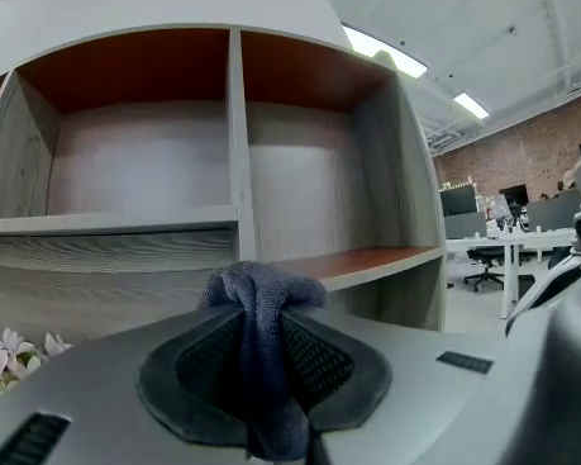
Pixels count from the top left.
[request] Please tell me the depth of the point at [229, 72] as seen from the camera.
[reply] 5.4 in
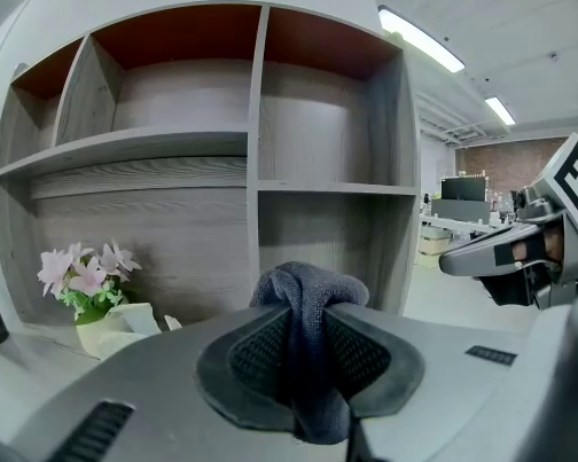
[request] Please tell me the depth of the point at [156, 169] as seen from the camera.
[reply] 10.0 in
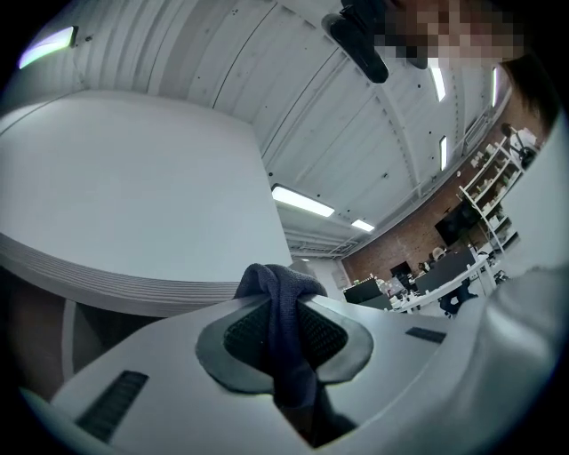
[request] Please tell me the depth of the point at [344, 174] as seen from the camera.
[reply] 80.8 in
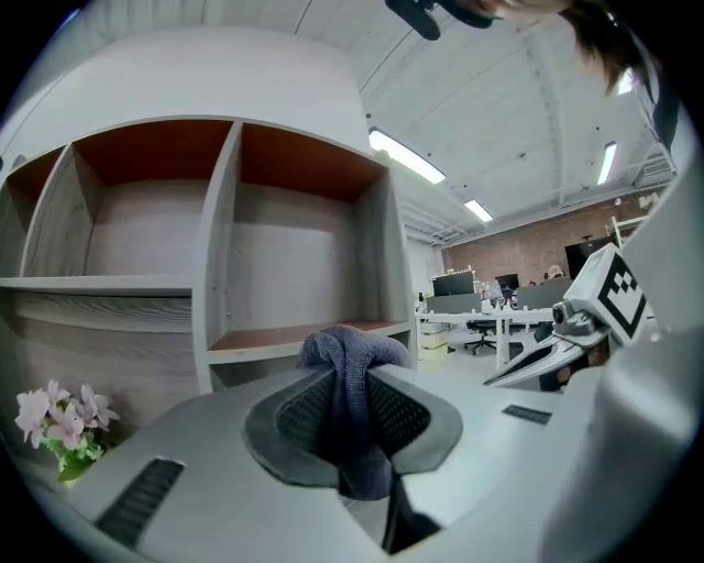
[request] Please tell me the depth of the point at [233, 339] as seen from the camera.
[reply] 6.4 in
